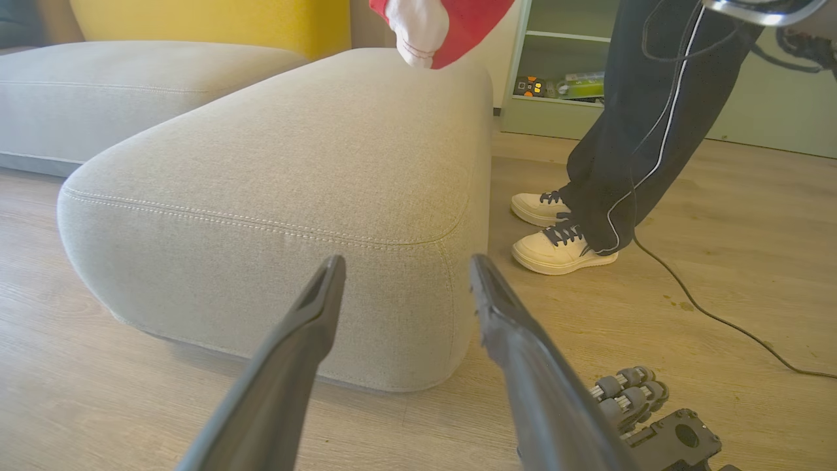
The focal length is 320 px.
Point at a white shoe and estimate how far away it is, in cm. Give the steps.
Location: (553, 252)
Opposite edges: (558, 223), (569, 272)
Size in pixels = sqrt((569 - 558)^2 + (272 - 223)^2) = 50 px
Real size: about 12.5 cm
Distance = focal length * real size / size in pixels = 320 * 12.5 / 50 = 80.0 cm
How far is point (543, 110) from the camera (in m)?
1.495
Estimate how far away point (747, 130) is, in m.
1.520
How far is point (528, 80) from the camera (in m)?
1.506
